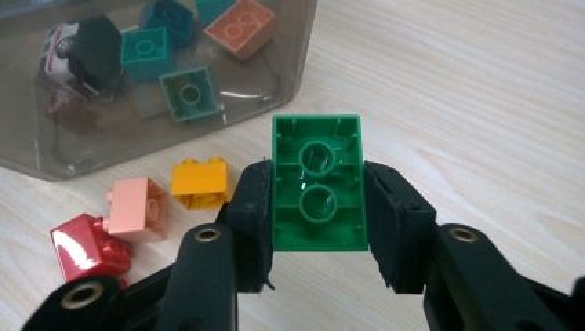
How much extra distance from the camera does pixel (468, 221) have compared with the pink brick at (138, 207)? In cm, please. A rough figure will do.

3cm.

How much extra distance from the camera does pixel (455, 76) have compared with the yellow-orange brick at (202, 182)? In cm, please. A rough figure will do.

7cm.

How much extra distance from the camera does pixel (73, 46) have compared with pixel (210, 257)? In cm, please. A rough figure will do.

5cm.

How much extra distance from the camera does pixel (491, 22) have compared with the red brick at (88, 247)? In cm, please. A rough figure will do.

11cm.

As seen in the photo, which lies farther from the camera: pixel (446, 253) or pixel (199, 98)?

Pixel (199, 98).

